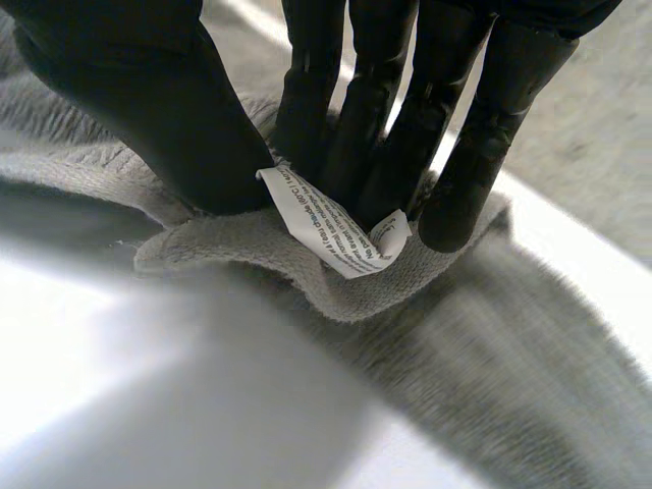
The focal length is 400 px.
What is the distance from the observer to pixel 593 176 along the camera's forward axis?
54.3 cm

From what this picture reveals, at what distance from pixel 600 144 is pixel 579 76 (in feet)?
0.309

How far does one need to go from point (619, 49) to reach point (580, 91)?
5.9cm

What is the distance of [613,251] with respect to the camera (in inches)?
20.71

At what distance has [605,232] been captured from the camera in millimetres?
546

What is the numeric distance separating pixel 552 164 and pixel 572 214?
0.076 m

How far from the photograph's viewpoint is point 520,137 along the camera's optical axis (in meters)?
0.586

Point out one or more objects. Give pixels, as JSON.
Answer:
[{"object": "white care label", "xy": [327, 230]}, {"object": "towel", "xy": [296, 261]}]

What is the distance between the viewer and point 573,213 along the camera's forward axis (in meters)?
0.563

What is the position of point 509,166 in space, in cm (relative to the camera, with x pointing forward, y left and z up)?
(60.2, -28.2, 11.2)

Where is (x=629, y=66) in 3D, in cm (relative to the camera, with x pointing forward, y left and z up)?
(49.8, -38.4, 21.8)

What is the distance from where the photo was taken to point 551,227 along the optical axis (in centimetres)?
49.7

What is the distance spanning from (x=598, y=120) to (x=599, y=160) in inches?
2.06

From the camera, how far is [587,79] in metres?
0.525

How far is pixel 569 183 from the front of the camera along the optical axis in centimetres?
56.1
